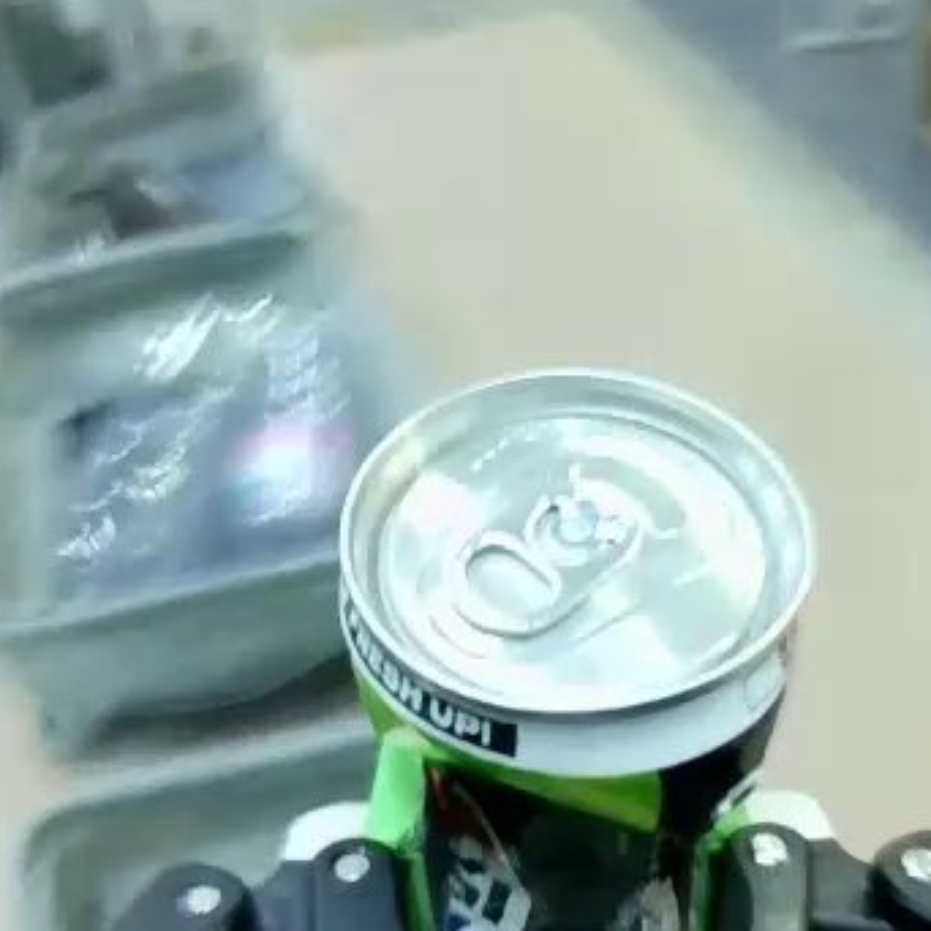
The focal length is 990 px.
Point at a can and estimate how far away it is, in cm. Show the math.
Pixel: (575, 551)
Endpoints: (356, 661), (757, 763)
Span in pixels = √((757 - 356)² + (763 - 661)²) = 414 px
Physical span ≈ 4.5 cm
Distance from the camera = focal length × physical span / span in pixels = 990 × 4.5 / 414 = 10.8 cm
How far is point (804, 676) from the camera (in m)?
0.456
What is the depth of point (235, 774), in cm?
35.4
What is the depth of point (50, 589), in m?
0.472
